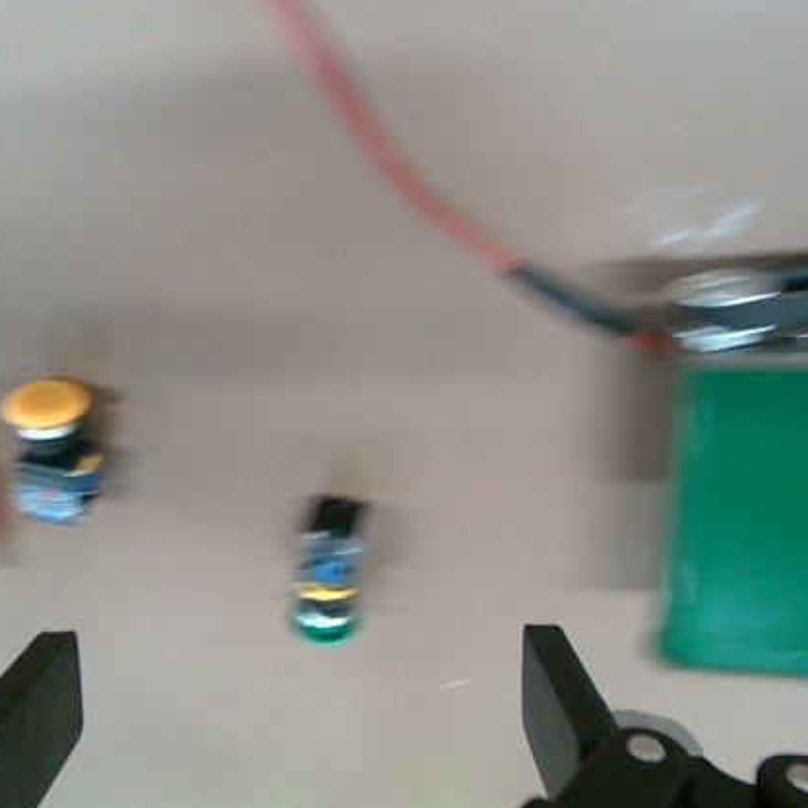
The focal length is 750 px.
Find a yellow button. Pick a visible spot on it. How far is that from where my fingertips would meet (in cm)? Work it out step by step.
Where the fingertips would meet: at (305, 645), depth ~ 16.4 cm
Yellow button: at (51, 402), depth ~ 39.3 cm
Ahead = object depth - fingertip depth = 39.3 - 16.4 = 22.9 cm
Right of the fingertips ~ -14.8 cm
Down from the fingertips ~ -4.1 cm
Distance = sqrt(ahead**2 + right**2 + down**2) = sqrt(22.9**2 + (-14.8)**2 + (-4.1)**2) = 27.6 cm
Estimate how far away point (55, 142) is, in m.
0.348
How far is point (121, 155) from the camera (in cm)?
34.5
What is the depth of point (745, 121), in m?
0.291
